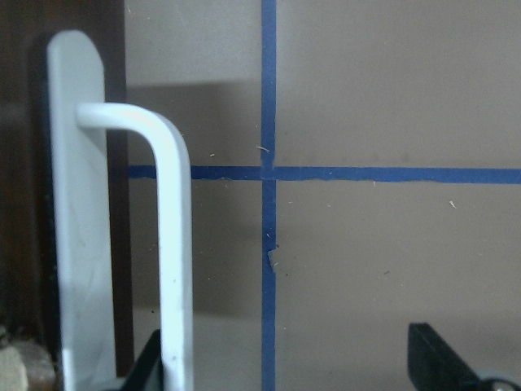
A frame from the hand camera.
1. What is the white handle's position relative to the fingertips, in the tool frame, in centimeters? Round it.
left by 5cm, up by 8cm, back by 2cm
